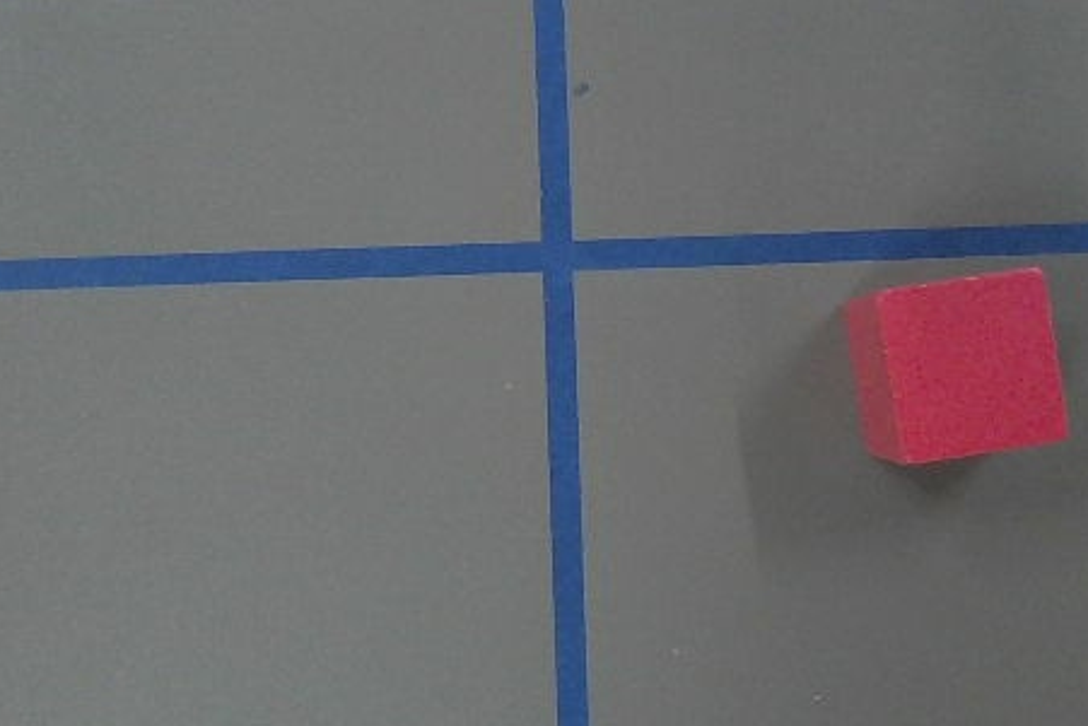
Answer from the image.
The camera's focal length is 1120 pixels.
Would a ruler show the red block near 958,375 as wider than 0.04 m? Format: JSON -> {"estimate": true}
